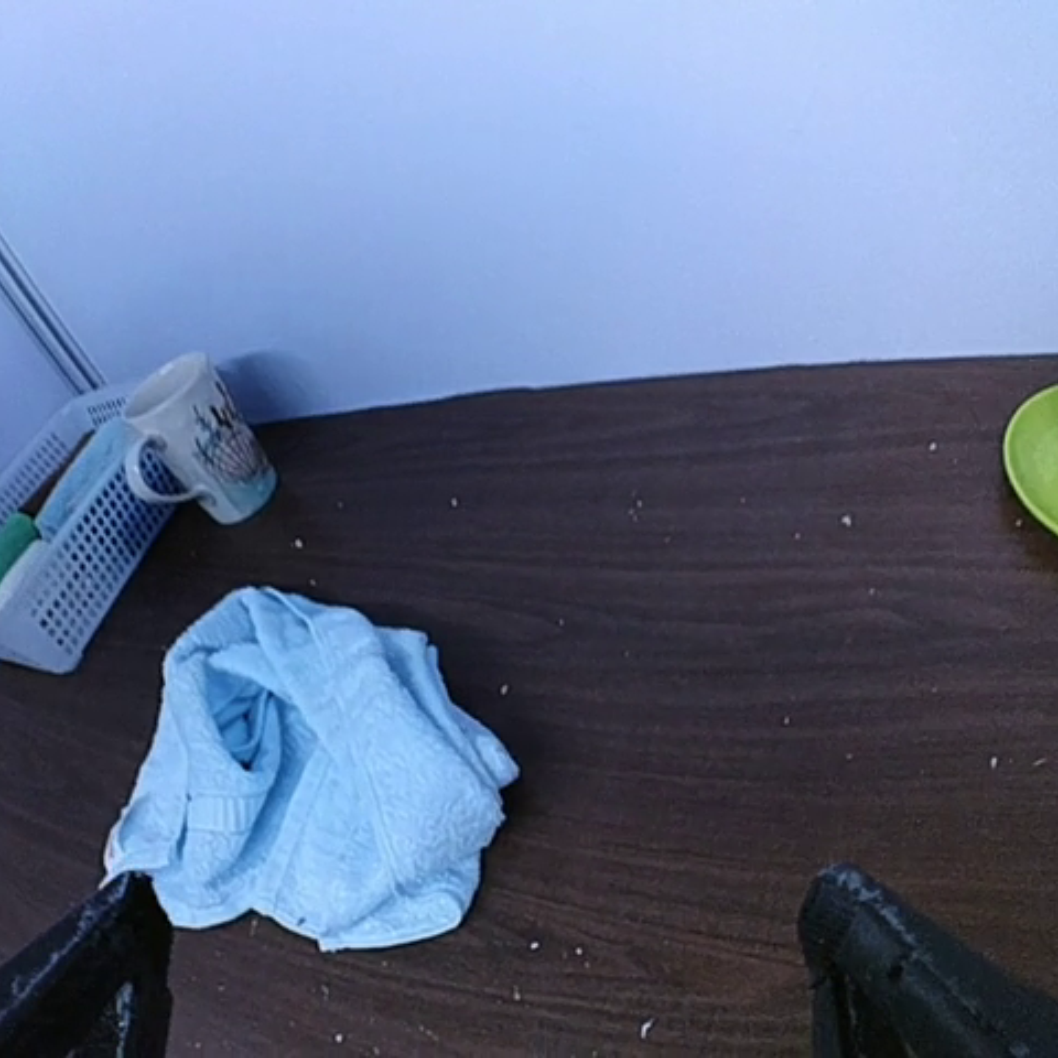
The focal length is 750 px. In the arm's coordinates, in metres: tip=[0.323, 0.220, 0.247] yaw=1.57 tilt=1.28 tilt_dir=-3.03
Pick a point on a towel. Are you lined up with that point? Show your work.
Towel: pixel (316, 792)
Spot straight below the gripper: below the picture
Error right in the picture ≈ -0.190 m
Error up in the picture ≈ 0.168 m
Picture right, in the arm's axes = (cos(yaw), sin(yaw)) = (cos(1.57), sin(1.57)) = (0.001, 1.000)
Picture up, in the arm's axes = (-sin(yaw), cos(yaw)) = (-1.000, 0.001)
Move = error right · picture right + error up · picture up = -0.190 · (0.001, 1.000) + 0.168 · (-1.000, 0.001) = (-0.168, -0.190) m
New position = tip + move = (0.323, 0.220) + (-0.168, -0.190) = (0.155, 0.030) m
Distance to move = √((-0.168)² + (-0.190)²) = 0.254 m
Lined up (within 0.02 m)? 0.254 ≥ 0.02, so no
